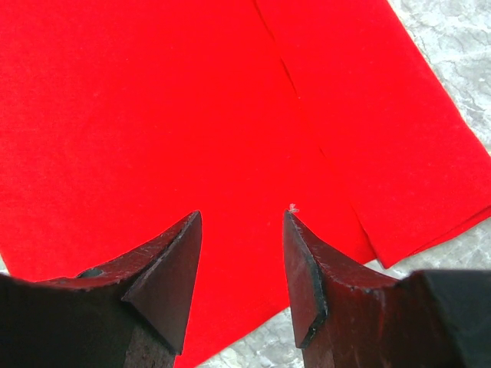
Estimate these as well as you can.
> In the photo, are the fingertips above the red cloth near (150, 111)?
No.
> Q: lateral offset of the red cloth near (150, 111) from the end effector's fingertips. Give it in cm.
My estimate is 7.8 centimeters left.
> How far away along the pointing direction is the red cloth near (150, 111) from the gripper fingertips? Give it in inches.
4.7 inches.
